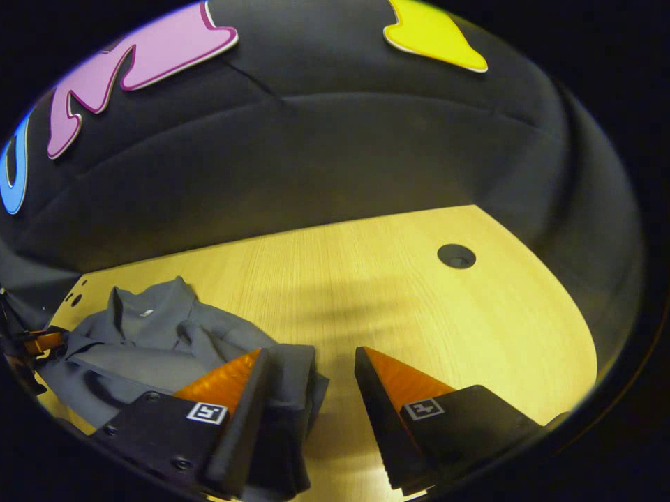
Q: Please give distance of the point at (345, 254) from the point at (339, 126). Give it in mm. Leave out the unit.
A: 186
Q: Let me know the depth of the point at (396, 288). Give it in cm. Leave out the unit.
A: 23.9
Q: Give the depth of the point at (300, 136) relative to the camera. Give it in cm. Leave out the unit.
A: 22.7
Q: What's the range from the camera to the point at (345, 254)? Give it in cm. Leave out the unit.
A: 30.0
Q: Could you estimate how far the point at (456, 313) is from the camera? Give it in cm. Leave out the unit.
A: 19.6
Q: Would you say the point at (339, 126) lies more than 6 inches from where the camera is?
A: yes
